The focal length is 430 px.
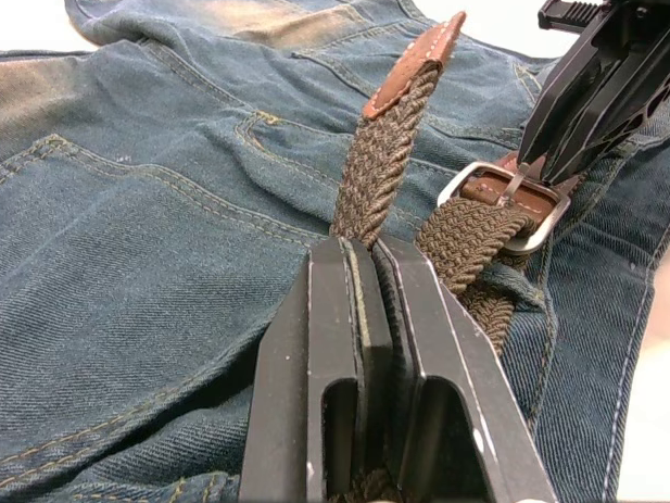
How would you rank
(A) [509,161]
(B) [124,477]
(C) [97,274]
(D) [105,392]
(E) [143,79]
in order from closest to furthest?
(B) [124,477], (D) [105,392], (C) [97,274], (A) [509,161], (E) [143,79]

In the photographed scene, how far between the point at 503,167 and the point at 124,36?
1.033 ft

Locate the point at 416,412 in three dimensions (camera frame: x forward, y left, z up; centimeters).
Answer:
(6.0, -1.1, -2.2)

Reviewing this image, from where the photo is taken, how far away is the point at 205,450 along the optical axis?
11.2 cm

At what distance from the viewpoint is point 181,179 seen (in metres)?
0.214

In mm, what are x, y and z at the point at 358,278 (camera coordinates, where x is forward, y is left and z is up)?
(74, -4, -5)

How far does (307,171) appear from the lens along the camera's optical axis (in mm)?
221

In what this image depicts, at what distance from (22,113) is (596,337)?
0.975ft

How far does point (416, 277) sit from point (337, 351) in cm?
2.0

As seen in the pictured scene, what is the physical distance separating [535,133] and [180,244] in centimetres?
16.4

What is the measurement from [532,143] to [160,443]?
182 mm

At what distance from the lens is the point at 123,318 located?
0.517 feet

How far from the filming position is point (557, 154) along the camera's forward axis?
7.05 inches

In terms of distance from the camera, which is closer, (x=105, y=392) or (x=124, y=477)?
(x=124, y=477)

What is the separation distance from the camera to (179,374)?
5.50 inches

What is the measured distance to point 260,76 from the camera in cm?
31.4

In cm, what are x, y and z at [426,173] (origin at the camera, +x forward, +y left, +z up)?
(21.9, -4.6, 4.0)

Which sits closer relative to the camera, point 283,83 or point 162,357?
point 162,357

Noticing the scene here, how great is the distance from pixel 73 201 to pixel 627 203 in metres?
0.270

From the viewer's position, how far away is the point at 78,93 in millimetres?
251

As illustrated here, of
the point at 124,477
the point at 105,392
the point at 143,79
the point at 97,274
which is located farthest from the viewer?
the point at 143,79

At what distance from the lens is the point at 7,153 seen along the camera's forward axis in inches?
8.34
